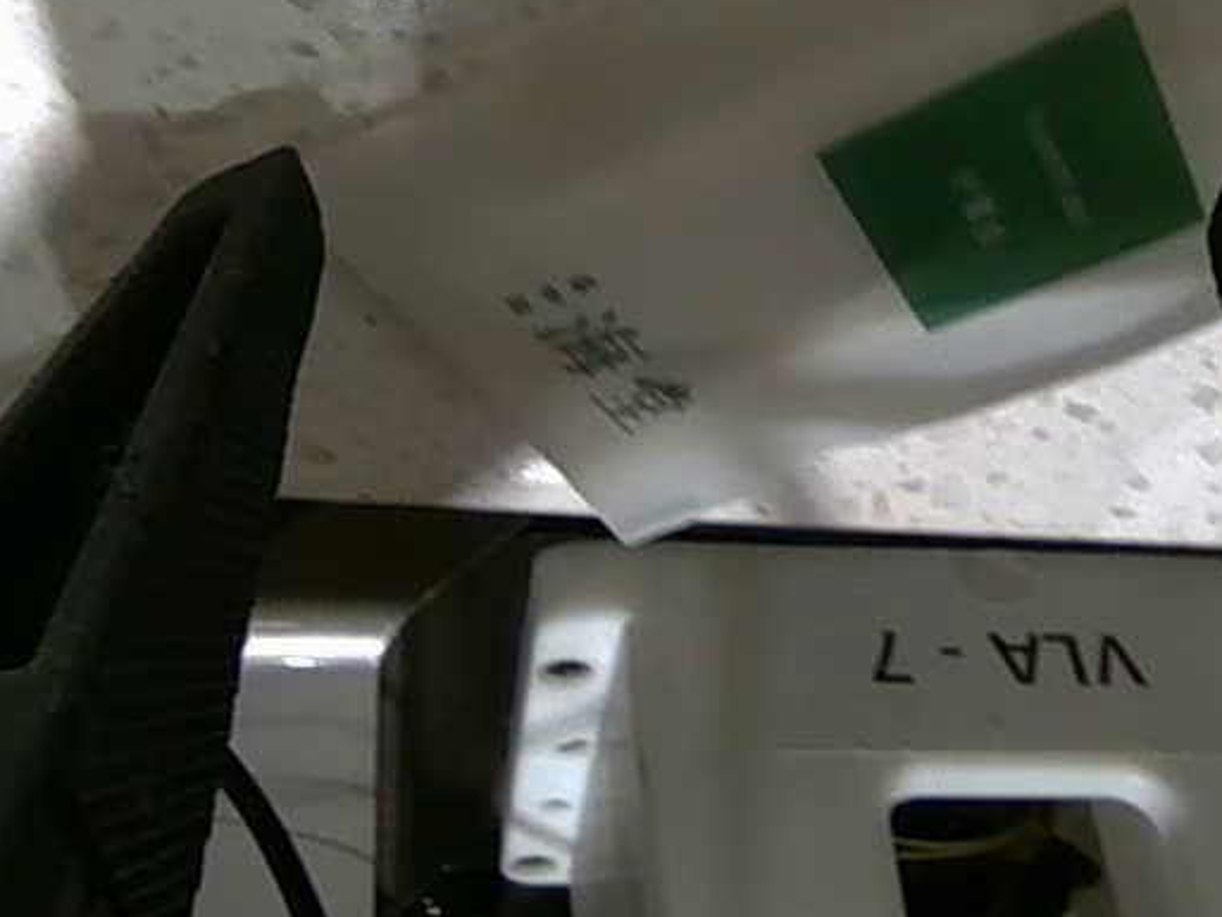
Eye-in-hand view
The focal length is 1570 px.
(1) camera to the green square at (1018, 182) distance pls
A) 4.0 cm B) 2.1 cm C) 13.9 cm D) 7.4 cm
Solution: C)
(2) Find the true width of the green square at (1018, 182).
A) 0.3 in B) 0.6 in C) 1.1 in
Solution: C)
